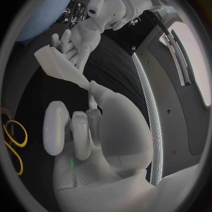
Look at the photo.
Seen from the camera, the spot at (x=144, y=108) lies at a depth of 1.22 m.
In camera coordinates, the spot at (x=137, y=83) has a depth of 1.47 m.
From the lens, the spot at (x=131, y=57) is about 2.24 m away.
The camera sees the spot at (x=140, y=90) at a depth of 1.40 m.
As the crow flies, the spot at (x=144, y=108) to the spot at (x=107, y=50) is 1.43 m.
The spot at (x=107, y=50) is at a depth of 1.21 m.
The camera depth at the spot at (x=89, y=71) is 0.73 m.
From the spot at (x=140, y=90) to the spot at (x=120, y=66) it is 0.74 m.
